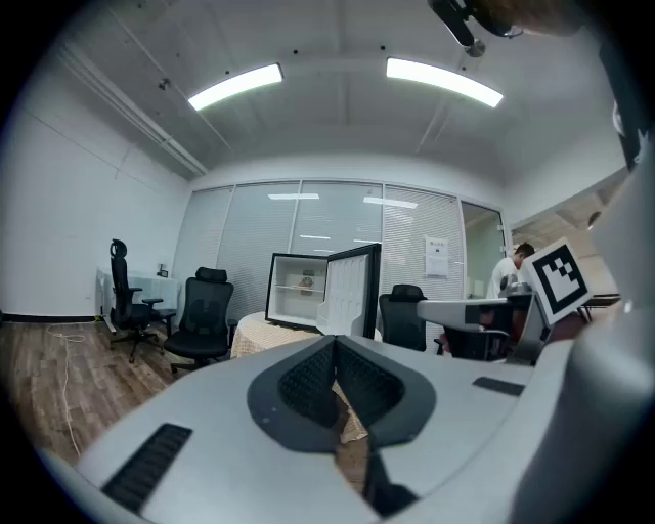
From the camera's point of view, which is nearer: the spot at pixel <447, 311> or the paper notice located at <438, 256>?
spot at pixel <447, 311>

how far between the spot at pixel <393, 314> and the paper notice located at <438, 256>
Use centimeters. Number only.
96.8

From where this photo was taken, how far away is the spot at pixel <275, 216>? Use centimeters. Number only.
191.2

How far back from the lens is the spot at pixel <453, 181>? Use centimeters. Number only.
178.9

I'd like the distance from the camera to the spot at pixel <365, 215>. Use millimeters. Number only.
1809

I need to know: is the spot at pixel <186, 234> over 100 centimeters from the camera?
Yes.

